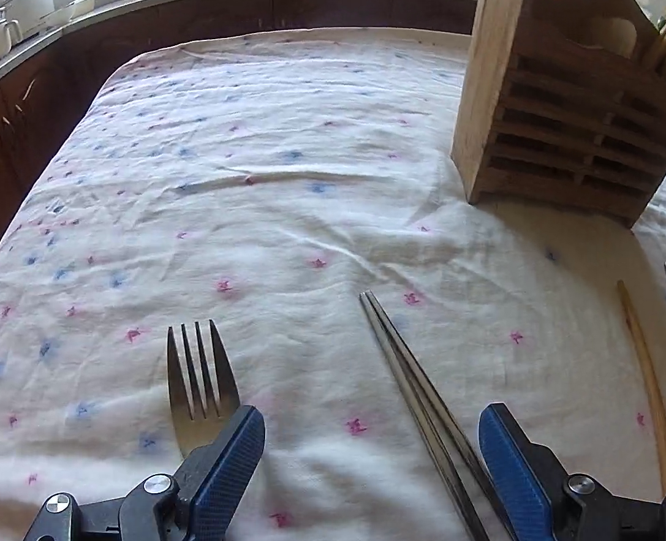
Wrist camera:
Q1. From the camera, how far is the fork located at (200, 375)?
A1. 134 mm

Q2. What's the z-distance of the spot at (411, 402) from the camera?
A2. 134 mm

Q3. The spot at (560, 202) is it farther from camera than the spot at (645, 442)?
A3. yes

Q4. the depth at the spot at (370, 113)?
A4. 287 mm

